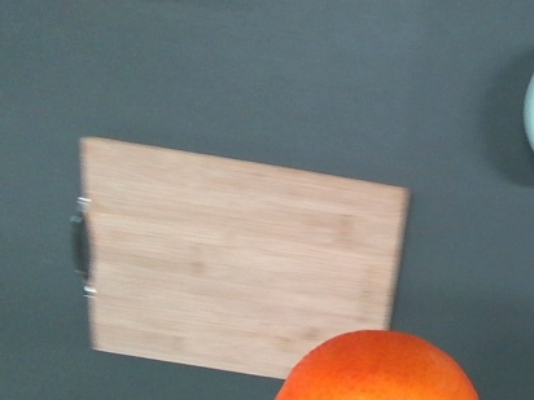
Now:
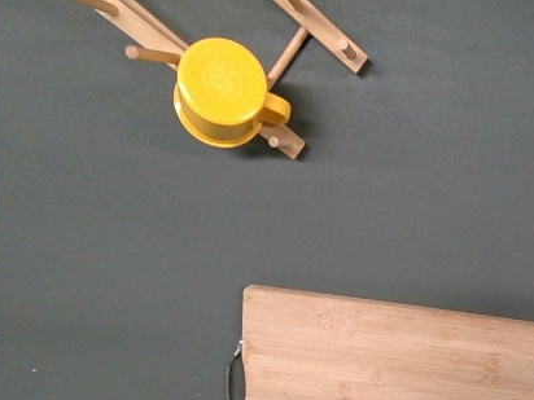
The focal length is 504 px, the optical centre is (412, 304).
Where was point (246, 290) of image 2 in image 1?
[86, 140]
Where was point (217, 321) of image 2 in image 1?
[58, 177]
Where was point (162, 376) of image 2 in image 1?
[2, 237]
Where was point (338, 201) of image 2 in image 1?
[181, 45]
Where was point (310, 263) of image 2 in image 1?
[154, 114]
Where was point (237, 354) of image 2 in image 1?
[81, 212]
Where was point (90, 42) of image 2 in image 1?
out of view
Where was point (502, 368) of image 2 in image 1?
[354, 230]
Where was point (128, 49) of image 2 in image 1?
out of view
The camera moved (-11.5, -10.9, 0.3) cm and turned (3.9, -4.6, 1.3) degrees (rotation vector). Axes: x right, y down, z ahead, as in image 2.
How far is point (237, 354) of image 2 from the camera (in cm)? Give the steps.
Same point in image 1: (81, 212)
Lens distortion: small
With the camera's turn undone = (81, 212) rotated by (-3.9, 4.6, -1.3) degrees = (137, 257)
Parallax in x = 137 − 237 = -100 px
Pixels from centre = 137 − 412 = -275 px
Depth = (focal length × move right − pixels from centre × move ahead) / parallax = (504 × (-11.5) − (-275) × 0.3) / (-100) = (-5796 − (-82.5)) / (-100) = -5713.5 / (-100) = 57.1 cm
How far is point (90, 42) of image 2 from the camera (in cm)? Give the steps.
Same point in image 1: out of view, so can't triangulate
Depth ≈ 48.6 cm
